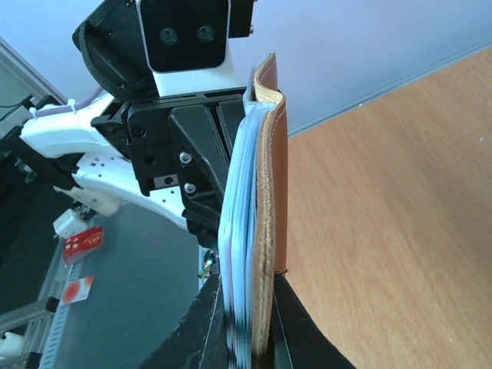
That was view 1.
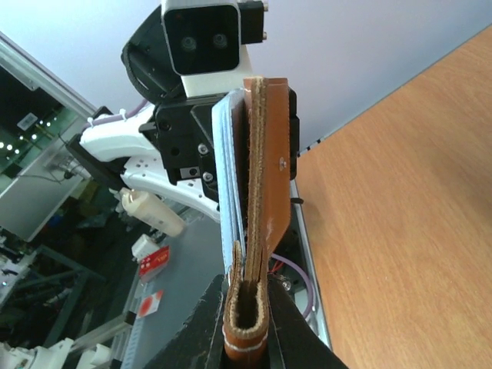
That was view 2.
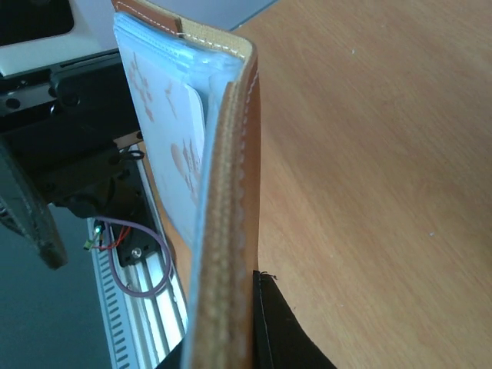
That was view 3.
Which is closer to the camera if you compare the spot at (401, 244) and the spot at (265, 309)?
spot at (265, 309)
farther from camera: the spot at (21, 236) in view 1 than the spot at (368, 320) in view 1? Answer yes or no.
Yes
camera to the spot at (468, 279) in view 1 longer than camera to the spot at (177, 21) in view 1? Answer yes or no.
Yes
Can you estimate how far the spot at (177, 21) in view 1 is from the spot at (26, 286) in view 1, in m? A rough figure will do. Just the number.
2.84
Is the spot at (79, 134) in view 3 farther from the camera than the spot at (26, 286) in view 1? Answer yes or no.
No
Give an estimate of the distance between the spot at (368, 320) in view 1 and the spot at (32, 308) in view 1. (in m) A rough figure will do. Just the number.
0.71
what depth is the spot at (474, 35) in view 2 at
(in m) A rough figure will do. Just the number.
0.61
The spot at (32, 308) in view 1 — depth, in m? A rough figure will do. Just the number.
0.68
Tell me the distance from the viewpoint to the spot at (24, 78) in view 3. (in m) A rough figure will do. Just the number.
0.15
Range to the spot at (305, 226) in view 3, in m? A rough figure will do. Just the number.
0.39
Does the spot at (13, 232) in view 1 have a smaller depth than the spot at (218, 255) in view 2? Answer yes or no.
No
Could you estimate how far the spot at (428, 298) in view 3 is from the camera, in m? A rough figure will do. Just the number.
0.32
